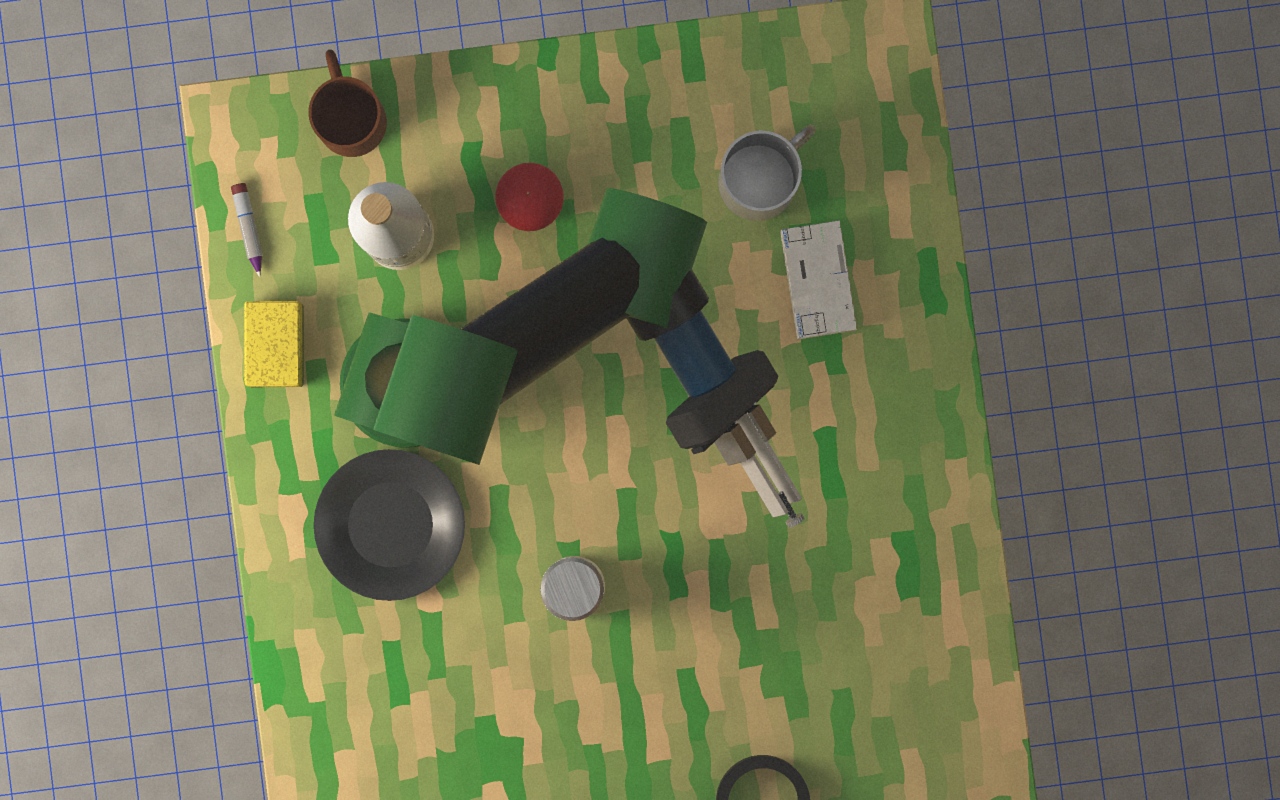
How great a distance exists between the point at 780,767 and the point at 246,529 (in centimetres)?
63.0

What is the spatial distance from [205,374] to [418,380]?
3.935ft

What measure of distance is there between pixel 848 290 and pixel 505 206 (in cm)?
38.0

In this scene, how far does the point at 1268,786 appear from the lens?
4.00m

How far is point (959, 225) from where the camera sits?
3354 mm

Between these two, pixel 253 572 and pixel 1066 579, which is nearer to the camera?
pixel 253 572

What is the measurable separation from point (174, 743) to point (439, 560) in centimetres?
81.9

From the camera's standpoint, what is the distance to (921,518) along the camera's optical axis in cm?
334.2

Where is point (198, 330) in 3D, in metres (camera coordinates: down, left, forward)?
(-0.090, 0.573, 4.015)

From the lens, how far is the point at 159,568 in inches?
157.64

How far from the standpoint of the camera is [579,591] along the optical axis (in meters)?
3.22

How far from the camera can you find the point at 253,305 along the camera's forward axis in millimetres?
3312

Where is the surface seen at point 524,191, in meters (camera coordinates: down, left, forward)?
(-0.222, 0.123, 3.286)

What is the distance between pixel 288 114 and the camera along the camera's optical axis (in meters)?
3.36

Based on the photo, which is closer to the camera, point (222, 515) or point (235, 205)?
point (235, 205)

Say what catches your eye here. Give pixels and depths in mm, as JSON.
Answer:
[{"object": "can", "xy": [573, 588], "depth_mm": 3218}, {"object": "mug", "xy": [762, 173], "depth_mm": 3351}]

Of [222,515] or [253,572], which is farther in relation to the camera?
[222,515]

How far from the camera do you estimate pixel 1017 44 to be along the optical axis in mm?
4029
